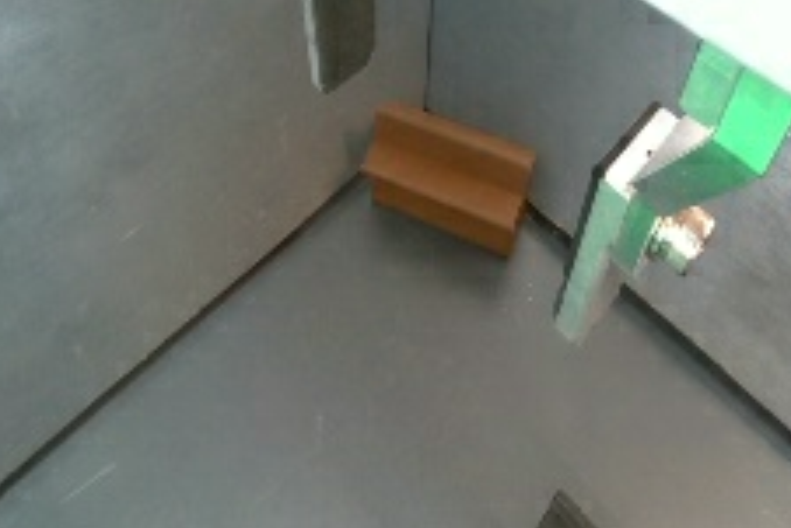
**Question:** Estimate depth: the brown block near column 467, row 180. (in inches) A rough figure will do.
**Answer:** 13 inches

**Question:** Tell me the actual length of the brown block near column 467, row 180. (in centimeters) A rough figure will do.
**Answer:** 10 centimeters

